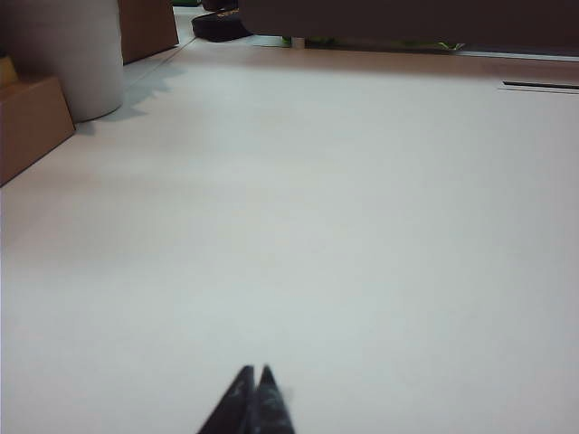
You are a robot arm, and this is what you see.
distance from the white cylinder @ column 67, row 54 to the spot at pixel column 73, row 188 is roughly 157 mm
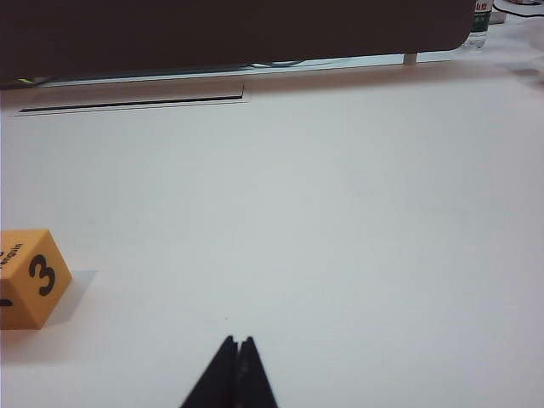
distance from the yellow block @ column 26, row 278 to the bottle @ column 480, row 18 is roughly 881 mm
